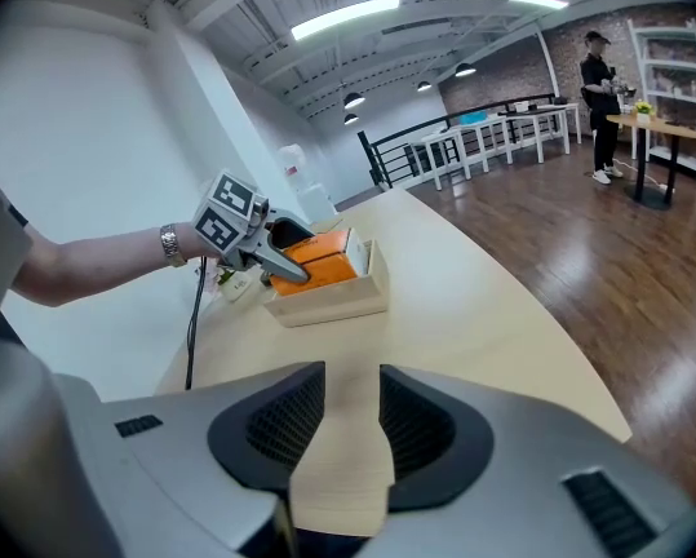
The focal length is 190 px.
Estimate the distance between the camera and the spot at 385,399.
9.9 centimeters

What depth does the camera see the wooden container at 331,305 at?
33.8 centimeters

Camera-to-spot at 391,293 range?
34.9 centimeters

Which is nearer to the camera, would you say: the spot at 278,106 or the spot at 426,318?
the spot at 426,318

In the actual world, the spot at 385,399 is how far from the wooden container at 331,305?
24.5 centimeters

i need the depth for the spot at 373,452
17.3 centimeters

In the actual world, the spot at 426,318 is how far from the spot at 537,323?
15.0 centimeters

